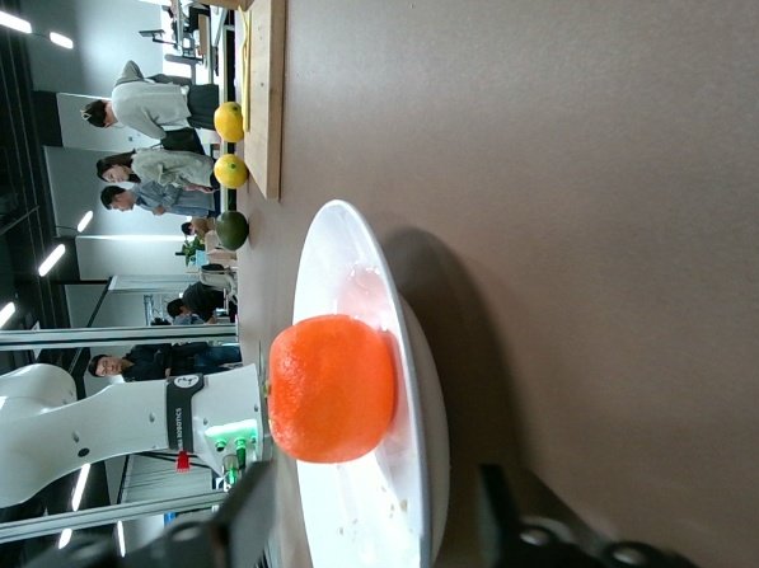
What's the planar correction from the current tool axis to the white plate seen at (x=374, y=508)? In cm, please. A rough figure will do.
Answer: Left: 1 cm, then down: 6 cm.
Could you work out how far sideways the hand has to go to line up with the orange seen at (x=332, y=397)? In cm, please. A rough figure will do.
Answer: Left: 2 cm.
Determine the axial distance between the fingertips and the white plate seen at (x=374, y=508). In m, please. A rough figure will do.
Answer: 0.09 m.
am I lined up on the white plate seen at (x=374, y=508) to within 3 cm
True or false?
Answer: False.
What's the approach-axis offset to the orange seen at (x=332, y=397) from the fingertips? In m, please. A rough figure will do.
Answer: 0.05 m.
